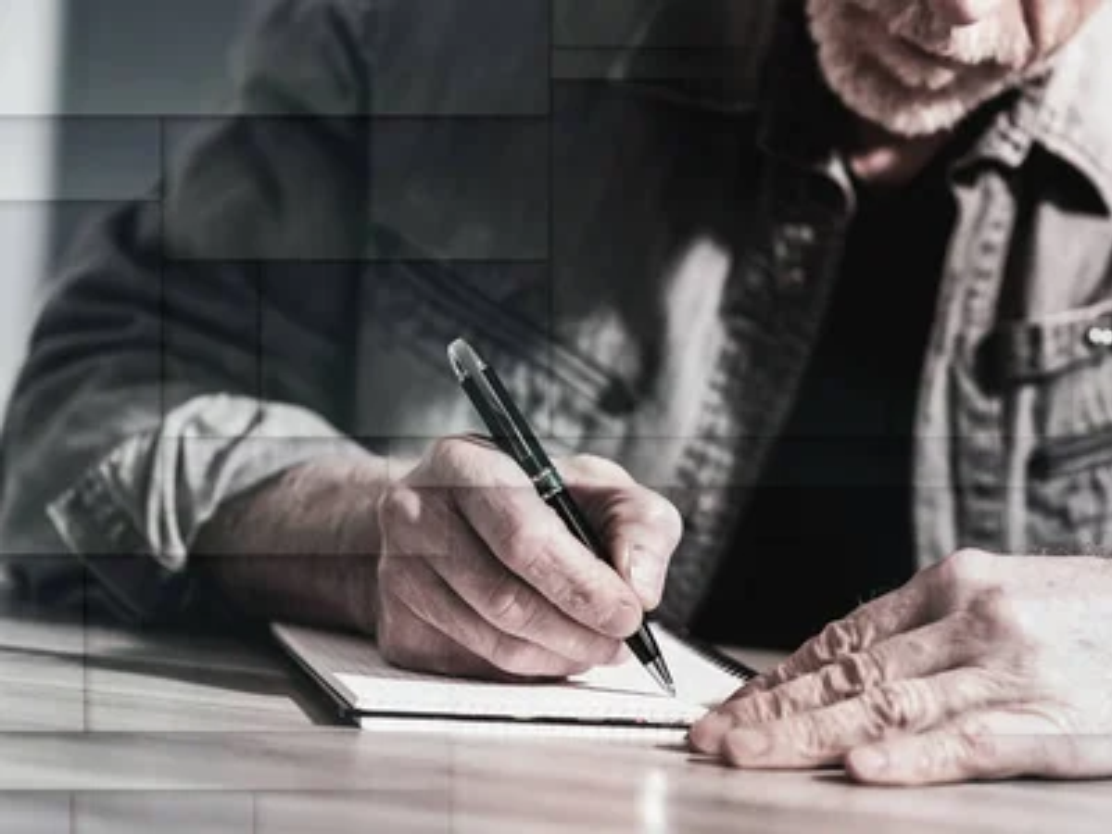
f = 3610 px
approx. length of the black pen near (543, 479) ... 14.6cm
